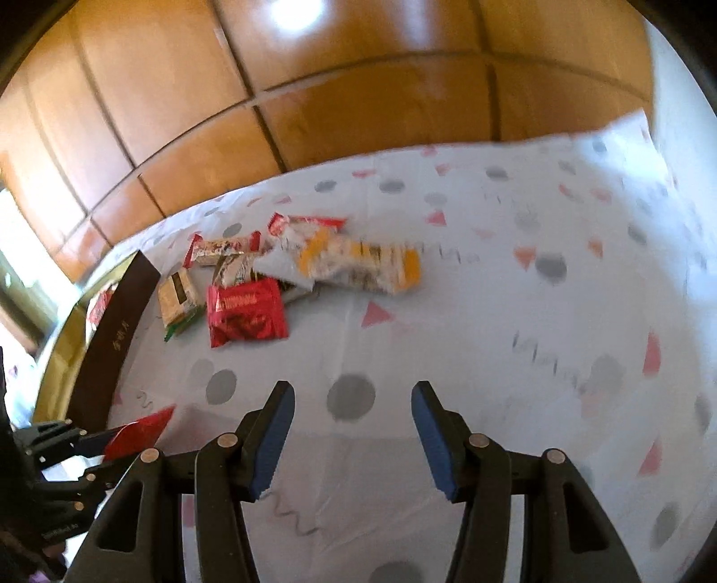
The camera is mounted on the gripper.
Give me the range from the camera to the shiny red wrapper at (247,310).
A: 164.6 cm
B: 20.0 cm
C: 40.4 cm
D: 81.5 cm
B
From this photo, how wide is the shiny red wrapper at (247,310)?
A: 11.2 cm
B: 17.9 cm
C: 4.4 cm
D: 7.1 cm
C
